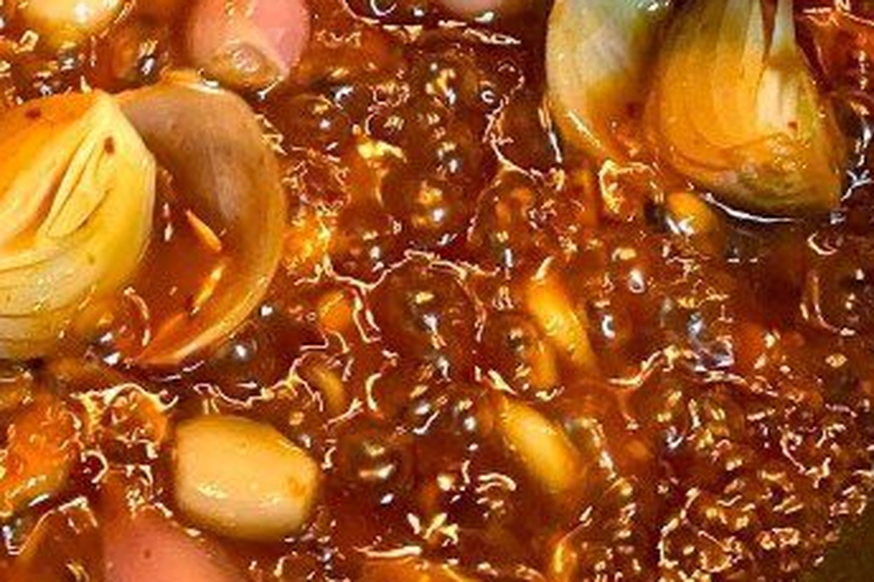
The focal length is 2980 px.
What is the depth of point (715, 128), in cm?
44.8
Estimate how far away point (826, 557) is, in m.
0.425
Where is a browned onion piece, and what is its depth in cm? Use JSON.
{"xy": [219, 199], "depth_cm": 43.8}
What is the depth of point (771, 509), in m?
0.429
